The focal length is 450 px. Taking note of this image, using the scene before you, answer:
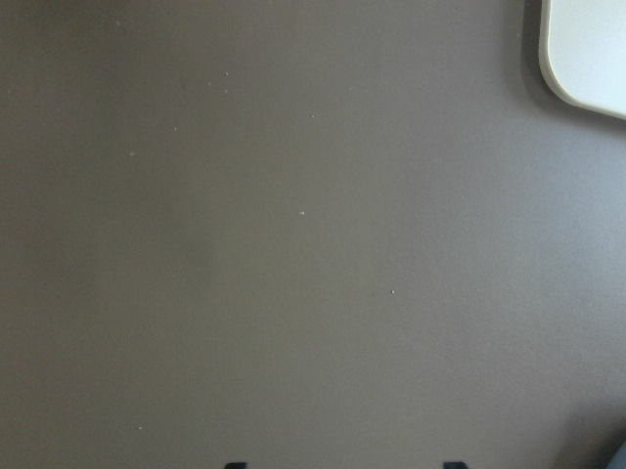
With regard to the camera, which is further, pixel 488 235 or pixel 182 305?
pixel 488 235

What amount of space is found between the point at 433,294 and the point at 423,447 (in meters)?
0.094

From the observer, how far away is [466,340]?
0.291 m

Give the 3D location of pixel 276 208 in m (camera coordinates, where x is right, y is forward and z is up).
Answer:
(-0.021, 0.255, 0.016)

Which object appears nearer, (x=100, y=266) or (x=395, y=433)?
(x=100, y=266)

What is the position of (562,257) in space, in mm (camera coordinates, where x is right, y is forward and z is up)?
(174, 317, -14)

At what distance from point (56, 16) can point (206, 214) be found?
0.121 meters

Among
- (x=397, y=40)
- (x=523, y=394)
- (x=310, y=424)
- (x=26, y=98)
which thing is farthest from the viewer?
(x=523, y=394)

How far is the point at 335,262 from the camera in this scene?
0.871 feet

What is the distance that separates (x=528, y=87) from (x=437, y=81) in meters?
0.071

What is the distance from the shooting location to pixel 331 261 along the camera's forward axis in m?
0.264

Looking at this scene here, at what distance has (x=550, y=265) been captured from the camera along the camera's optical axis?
0.313 metres

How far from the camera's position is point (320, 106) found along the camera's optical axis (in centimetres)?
26.4

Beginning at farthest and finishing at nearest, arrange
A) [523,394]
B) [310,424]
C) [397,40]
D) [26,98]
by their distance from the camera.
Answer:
[523,394], [397,40], [310,424], [26,98]

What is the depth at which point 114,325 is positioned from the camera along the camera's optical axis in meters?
0.229

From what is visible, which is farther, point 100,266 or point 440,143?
point 440,143

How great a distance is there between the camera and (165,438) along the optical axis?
235mm

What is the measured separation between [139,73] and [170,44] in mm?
23

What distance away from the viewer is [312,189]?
26.2 centimetres

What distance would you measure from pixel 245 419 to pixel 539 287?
21.1cm

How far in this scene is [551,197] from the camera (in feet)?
1.031

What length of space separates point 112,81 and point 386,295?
19.1cm

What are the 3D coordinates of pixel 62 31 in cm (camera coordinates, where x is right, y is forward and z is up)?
(-12.4, 22.4, 10.2)
